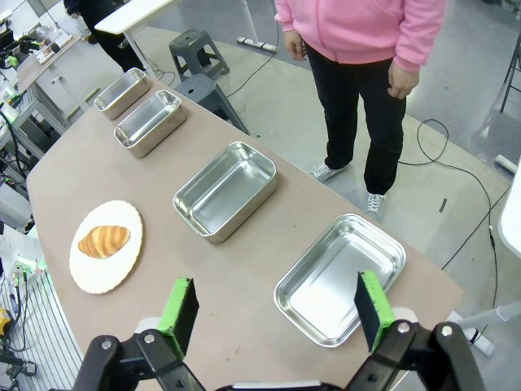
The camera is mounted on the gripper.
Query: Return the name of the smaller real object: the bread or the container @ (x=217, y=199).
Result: The bread.
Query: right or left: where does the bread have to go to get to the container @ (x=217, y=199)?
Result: Right.
